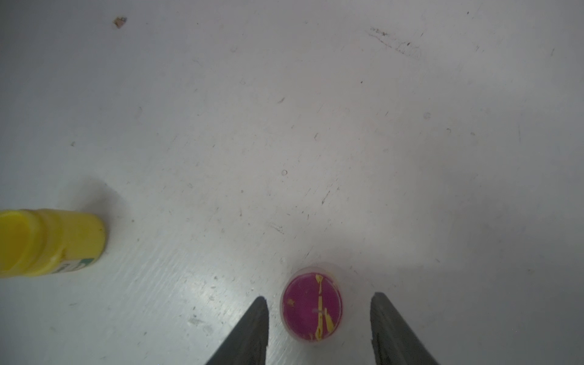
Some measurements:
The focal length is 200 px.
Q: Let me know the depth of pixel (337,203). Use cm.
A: About 12.5 centimetres
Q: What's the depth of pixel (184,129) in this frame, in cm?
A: About 13.8 centimetres
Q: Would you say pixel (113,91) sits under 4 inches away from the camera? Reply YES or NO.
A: NO
